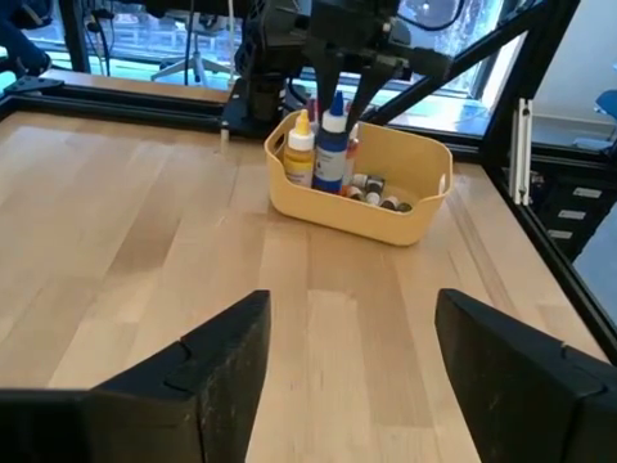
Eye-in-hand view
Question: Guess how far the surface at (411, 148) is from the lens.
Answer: roughly 52.5 cm

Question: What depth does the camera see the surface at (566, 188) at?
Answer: roughly 68.0 cm

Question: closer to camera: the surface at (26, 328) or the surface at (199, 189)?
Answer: the surface at (26, 328)

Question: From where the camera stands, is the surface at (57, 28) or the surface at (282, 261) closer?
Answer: the surface at (282, 261)

